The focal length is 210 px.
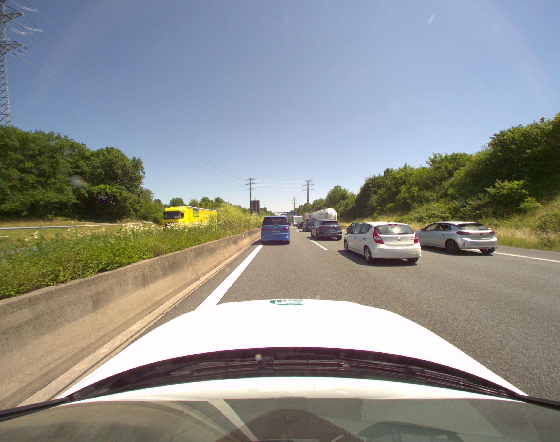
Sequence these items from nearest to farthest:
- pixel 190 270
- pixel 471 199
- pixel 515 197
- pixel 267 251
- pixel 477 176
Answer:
pixel 190 270
pixel 267 251
pixel 515 197
pixel 471 199
pixel 477 176

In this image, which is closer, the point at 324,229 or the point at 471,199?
the point at 324,229

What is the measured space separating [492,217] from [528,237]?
22.1 feet

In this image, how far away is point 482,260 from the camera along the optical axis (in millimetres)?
7672

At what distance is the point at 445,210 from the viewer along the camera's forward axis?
24087mm

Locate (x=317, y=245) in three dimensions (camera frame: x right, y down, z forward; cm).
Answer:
(208, 157, 1305)

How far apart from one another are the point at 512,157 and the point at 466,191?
15.7 ft

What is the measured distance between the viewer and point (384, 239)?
7.03 metres

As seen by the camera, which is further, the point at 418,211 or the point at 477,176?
the point at 418,211

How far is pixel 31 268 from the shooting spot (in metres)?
2.36

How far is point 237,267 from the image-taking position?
684cm

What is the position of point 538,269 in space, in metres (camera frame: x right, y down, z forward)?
(7.53, 1.45, 6.18)

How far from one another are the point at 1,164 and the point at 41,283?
57.3 meters

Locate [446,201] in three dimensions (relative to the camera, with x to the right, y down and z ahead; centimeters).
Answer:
(2085, -239, 2696)

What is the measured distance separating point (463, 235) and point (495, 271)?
11.1 ft

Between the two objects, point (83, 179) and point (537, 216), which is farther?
point (83, 179)

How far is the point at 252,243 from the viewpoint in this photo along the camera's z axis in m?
14.8

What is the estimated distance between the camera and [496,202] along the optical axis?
18.9 metres

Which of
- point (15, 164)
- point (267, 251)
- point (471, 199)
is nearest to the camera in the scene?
point (267, 251)

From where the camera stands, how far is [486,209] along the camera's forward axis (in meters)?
19.1

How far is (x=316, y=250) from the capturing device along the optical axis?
10617 millimetres

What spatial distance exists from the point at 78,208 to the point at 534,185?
82.5m

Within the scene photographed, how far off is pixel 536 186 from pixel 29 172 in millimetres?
74203
